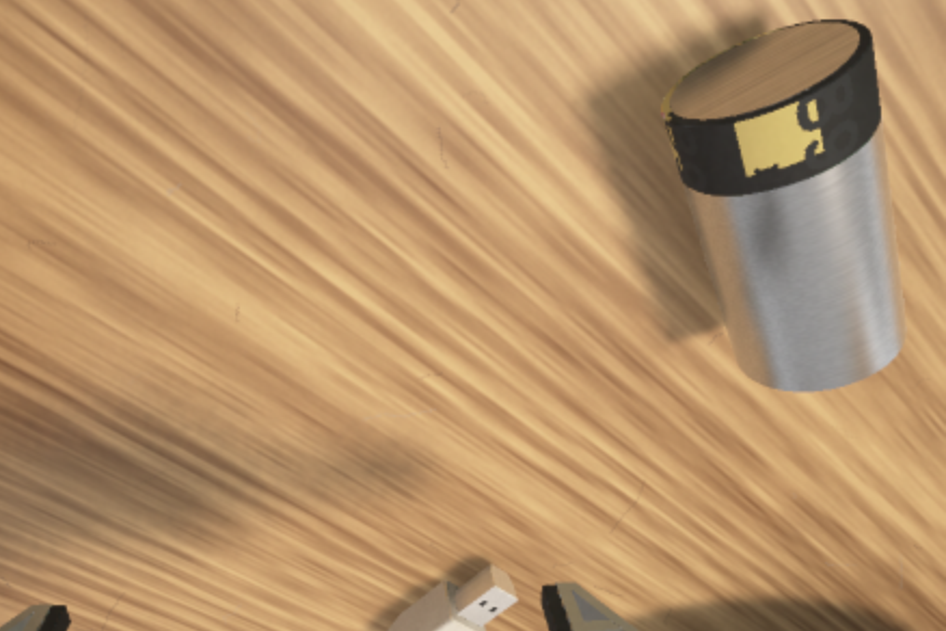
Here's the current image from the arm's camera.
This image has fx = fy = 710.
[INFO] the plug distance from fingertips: 52 millimetres.
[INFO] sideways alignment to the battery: 68 millimetres right.
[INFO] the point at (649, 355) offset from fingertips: 66 millimetres right, 29 millimetres up and 34 millimetres forward.
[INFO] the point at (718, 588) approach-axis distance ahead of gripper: 46 millimetres.
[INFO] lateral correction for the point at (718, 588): 99 millimetres right.
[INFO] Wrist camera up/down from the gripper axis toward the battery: Up.
